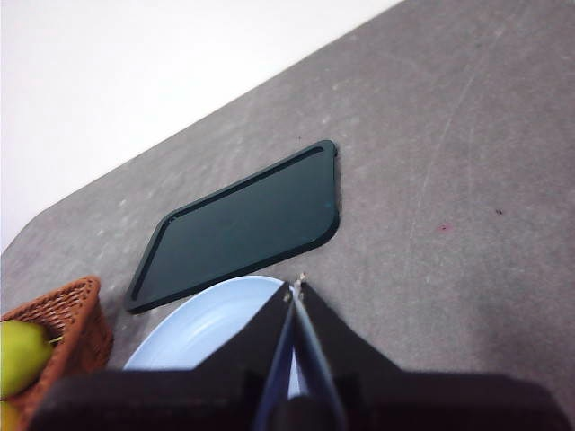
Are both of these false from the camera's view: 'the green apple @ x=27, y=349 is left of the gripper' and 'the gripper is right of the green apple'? no
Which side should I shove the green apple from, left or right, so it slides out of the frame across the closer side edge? right
